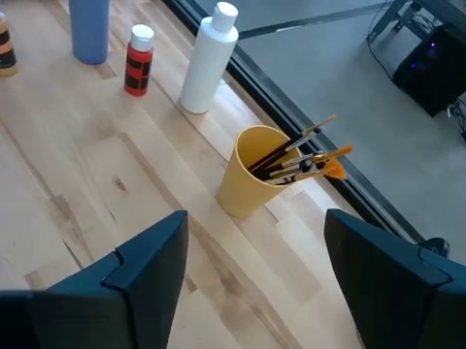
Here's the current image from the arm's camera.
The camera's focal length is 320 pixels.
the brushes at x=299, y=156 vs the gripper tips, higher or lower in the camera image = higher
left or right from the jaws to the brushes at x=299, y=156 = right
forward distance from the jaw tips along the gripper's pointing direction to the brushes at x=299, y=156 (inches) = 9.0
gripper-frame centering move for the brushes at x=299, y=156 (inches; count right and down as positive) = 2.3, 2.0
